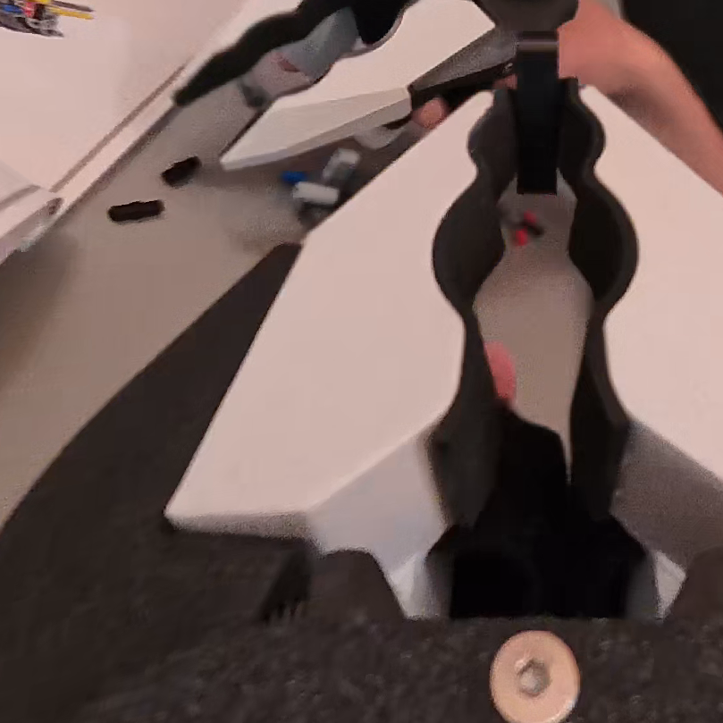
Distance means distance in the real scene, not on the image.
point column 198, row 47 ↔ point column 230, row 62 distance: 86 mm.
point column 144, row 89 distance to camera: 288 mm.
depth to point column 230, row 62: 248 mm.
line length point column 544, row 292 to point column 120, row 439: 315 mm.
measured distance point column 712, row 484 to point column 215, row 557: 44 mm.
